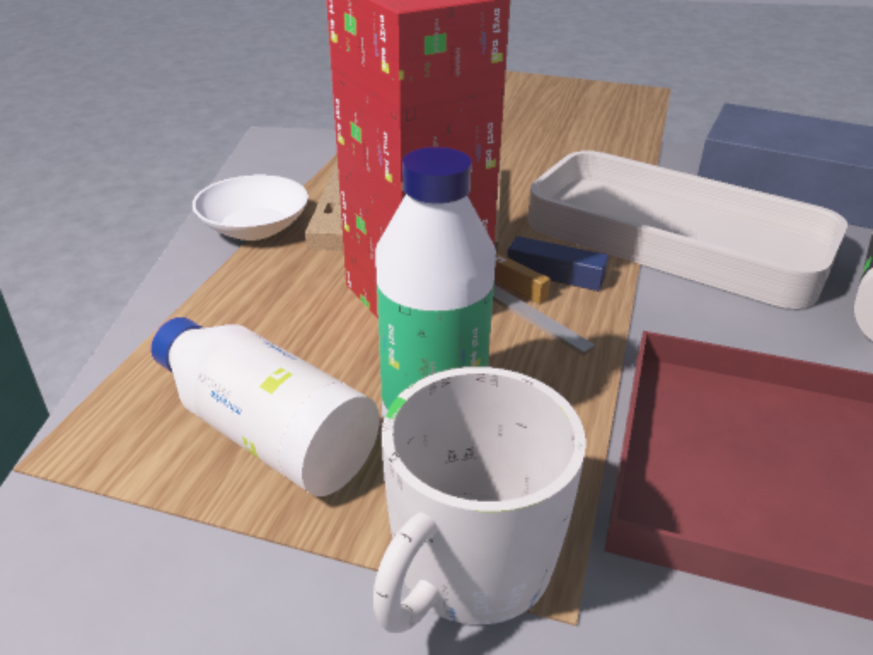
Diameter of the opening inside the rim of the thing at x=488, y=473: 0.07 metres
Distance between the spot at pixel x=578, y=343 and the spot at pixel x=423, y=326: 0.15 metres
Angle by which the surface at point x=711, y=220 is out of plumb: 89 deg
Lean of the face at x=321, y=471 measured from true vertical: 0 deg
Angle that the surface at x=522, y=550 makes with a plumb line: 2 deg
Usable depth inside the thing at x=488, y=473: 0.07 metres
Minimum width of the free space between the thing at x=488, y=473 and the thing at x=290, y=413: 0.04 metres
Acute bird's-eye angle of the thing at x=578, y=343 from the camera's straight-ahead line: 41 deg
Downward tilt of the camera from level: 36 deg
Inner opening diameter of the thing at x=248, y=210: 0.08 metres
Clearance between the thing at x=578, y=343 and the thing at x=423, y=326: 0.07 metres
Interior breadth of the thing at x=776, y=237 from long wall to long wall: 0.10 metres
